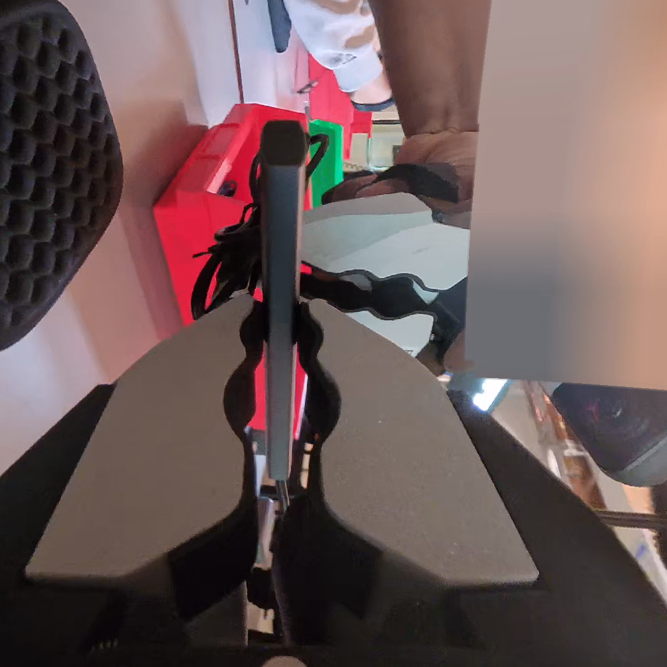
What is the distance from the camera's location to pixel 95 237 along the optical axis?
28.2cm

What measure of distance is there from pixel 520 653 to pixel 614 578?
0.059 ft

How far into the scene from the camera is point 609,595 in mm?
66

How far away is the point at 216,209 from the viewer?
1.265 feet

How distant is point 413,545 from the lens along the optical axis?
6.9 cm

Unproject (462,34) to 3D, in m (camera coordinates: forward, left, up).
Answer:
(0.243, -0.057, 0.136)

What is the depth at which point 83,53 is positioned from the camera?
0.863 ft

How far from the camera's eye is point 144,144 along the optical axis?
382 mm

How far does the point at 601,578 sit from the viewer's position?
0.223ft

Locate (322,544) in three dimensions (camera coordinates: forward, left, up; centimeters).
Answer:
(7.2, 0.2, -3.0)

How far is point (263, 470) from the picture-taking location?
0.648 metres

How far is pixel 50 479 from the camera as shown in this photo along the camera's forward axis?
0.236 ft

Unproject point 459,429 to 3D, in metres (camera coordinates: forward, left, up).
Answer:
(0.089, -0.020, -0.016)
